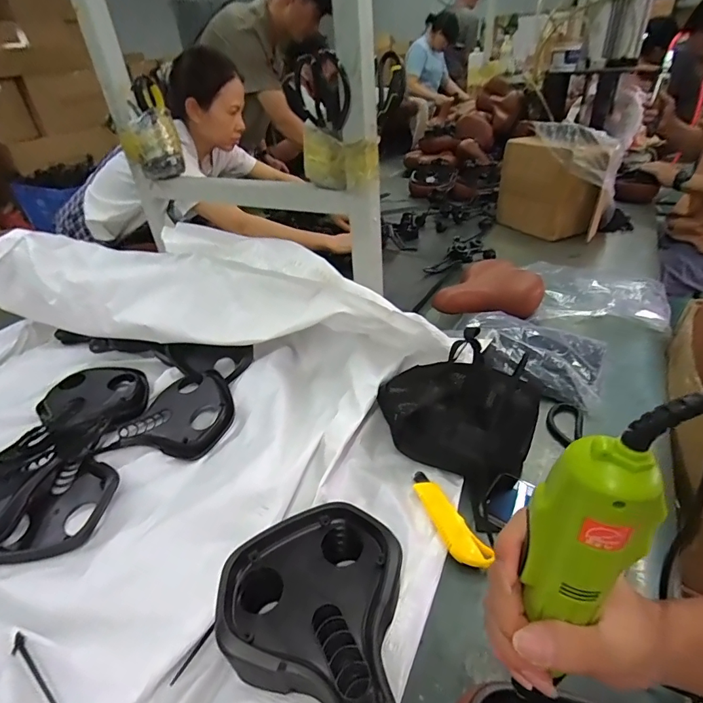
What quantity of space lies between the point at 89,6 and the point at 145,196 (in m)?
0.336

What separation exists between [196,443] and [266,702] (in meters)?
0.340

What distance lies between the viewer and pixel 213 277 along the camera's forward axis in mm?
788

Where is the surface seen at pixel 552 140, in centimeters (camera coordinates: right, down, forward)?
(53.6, -56.0, 116.0)

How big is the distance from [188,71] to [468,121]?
145.3 cm

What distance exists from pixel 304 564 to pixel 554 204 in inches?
49.47

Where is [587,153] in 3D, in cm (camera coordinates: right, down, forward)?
(61.7, -51.6, 113.7)

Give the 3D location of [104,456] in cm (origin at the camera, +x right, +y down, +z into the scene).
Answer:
(-35.8, 15.4, 61.9)

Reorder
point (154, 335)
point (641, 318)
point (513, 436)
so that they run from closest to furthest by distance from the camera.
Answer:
point (513, 436), point (154, 335), point (641, 318)

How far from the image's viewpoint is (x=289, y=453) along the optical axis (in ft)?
1.895

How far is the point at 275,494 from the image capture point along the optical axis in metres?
0.530

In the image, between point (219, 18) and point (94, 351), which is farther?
point (219, 18)

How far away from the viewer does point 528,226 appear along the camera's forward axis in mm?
1432

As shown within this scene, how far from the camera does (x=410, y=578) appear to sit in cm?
46.9

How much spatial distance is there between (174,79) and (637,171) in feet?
4.784

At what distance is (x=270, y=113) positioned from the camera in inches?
65.18

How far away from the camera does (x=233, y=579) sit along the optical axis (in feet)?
1.351

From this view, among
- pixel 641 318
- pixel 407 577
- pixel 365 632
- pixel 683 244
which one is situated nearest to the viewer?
pixel 365 632

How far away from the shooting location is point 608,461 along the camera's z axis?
0.642ft

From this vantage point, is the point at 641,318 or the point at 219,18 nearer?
the point at 641,318

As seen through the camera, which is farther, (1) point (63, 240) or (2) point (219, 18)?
(2) point (219, 18)

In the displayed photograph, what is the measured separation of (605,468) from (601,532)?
0.031m

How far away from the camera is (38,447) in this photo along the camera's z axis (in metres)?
0.606
